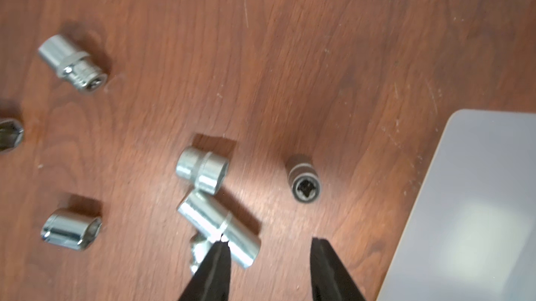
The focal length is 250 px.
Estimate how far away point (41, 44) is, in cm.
12.7
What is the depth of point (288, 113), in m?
0.137
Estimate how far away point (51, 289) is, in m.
0.148
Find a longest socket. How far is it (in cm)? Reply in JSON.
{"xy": [213, 220], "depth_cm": 13.4}
